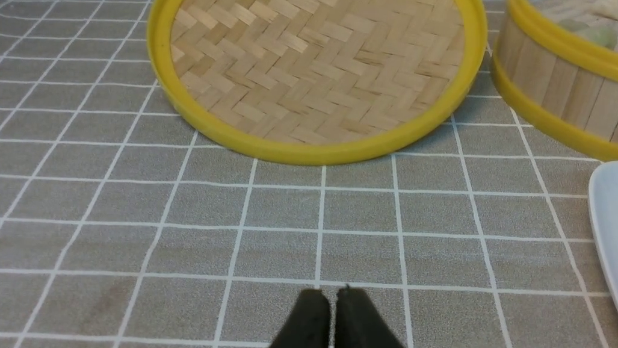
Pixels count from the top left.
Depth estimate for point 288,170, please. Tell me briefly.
The camera is 0.366 m from point 288,170.

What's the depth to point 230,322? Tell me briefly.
0.273 m.

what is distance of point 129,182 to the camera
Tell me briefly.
It's about 0.357 m away.

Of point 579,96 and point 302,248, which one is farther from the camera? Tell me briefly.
Point 579,96, I'd say.

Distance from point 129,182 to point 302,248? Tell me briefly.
Somewhere around 0.128 m.

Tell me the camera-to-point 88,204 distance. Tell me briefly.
About 0.342 m from the camera.

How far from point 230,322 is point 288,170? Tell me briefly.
They're about 0.124 m apart.

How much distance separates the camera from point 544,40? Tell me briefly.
Around 0.373 m.

